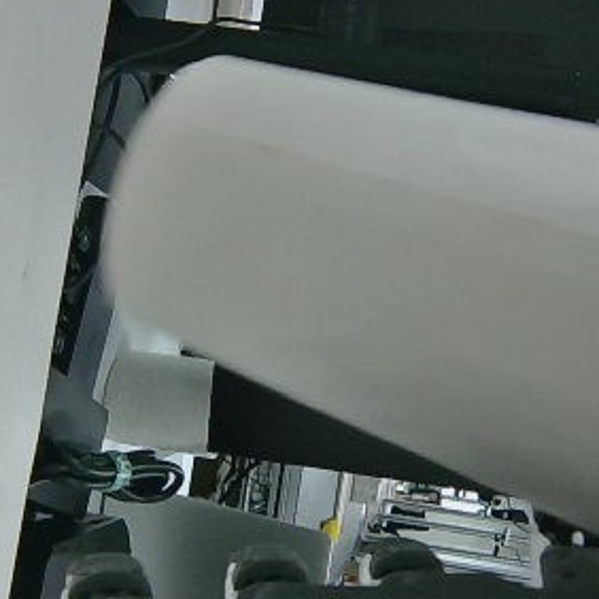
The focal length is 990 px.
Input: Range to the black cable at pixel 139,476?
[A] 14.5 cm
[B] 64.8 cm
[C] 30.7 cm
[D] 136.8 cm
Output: [B]
